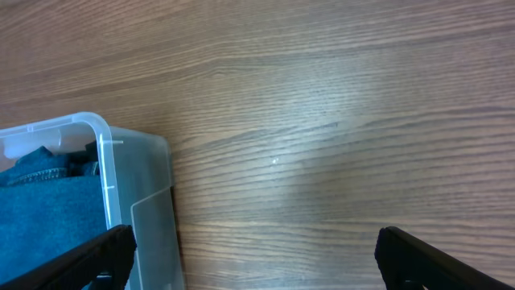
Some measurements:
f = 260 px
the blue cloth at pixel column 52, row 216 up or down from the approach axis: Down.
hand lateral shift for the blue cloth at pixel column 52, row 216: Left: 20.3cm.
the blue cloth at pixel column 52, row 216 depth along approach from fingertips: 13.2cm.
